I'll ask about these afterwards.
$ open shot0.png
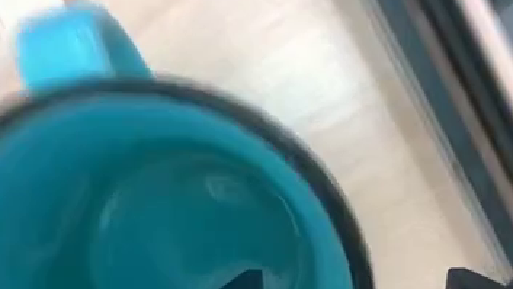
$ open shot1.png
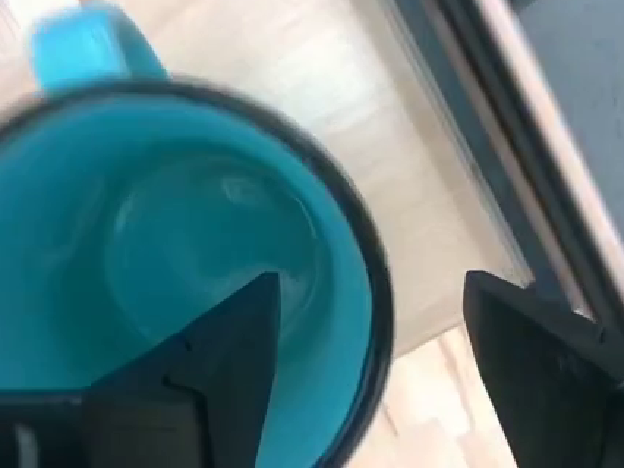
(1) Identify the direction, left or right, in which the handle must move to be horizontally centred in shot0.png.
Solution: right
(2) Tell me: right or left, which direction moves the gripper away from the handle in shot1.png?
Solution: right
